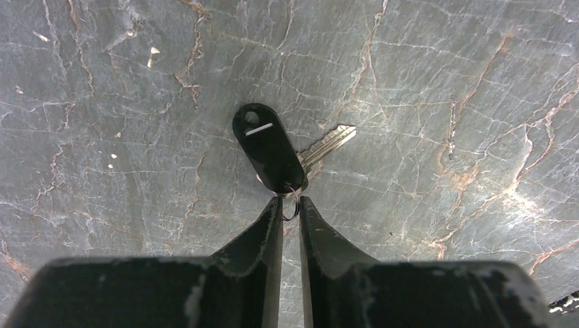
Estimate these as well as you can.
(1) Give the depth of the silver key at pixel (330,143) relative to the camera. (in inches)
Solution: 5.4 in.
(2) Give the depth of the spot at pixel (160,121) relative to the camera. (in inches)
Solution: 5.3 in.
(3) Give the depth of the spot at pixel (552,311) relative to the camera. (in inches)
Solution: 8.2 in.
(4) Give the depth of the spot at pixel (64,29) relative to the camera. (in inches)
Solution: 4.4 in.
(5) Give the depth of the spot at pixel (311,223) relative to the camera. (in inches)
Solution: 4.1 in.
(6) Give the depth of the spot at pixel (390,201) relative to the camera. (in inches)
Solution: 6.1 in.
